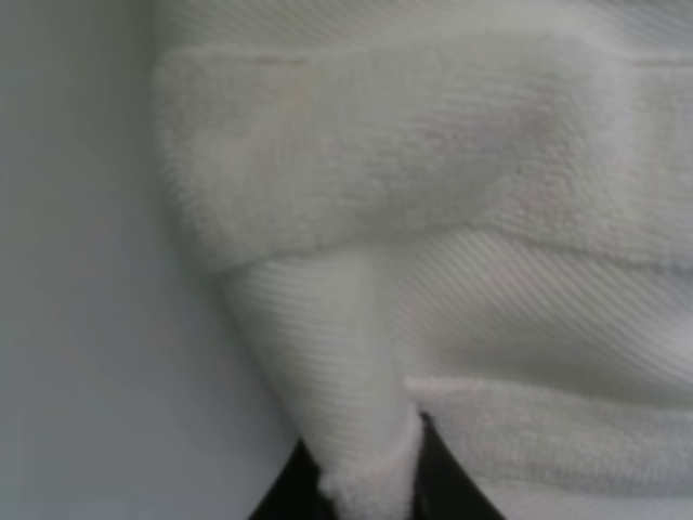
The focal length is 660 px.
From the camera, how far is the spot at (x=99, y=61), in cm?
Its depth is about 9.8 cm.
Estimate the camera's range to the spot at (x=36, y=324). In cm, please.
11.0 cm.
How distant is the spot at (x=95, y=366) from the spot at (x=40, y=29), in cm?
~5.4 cm
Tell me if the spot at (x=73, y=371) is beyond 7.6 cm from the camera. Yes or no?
Yes
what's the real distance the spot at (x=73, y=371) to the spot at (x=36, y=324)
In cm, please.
approx 1.0 cm
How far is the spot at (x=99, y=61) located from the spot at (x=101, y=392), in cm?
Best guess: 5.5 cm.
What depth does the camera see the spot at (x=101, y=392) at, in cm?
It's 11.4 cm away.
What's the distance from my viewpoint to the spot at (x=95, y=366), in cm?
I'd say 11.2 cm.
